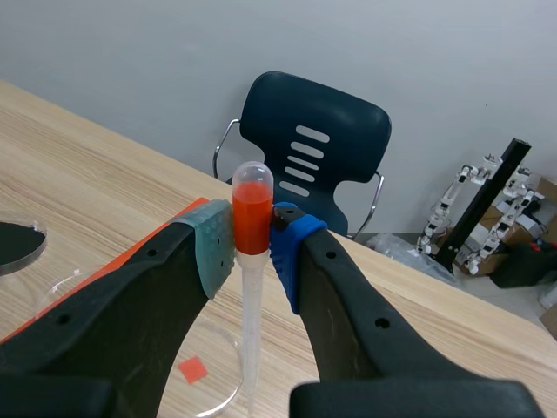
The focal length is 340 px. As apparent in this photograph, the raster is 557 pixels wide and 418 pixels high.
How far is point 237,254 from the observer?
108 mm

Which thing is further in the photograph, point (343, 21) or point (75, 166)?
point (343, 21)

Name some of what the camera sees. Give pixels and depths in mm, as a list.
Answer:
- pipette [251,197]: 91 mm

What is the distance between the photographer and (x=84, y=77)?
99.6cm

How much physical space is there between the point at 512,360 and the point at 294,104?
826mm

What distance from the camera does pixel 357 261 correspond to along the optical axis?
49.1 centimetres

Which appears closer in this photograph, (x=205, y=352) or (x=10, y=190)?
(x=205, y=352)

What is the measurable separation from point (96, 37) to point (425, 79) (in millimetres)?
1100

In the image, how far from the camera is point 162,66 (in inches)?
40.17

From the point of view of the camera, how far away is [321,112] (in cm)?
101.8

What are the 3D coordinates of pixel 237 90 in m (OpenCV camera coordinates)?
(-0.152, -0.384, 1.114)

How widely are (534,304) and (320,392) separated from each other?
236.4 centimetres

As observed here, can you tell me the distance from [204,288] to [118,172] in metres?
0.476

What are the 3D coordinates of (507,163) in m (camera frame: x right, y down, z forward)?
(0.962, -0.189, 1.445)

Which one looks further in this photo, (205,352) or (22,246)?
(22,246)

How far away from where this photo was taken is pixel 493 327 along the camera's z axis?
0.455 meters

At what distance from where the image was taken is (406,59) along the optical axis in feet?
3.919

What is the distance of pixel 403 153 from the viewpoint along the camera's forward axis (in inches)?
58.58
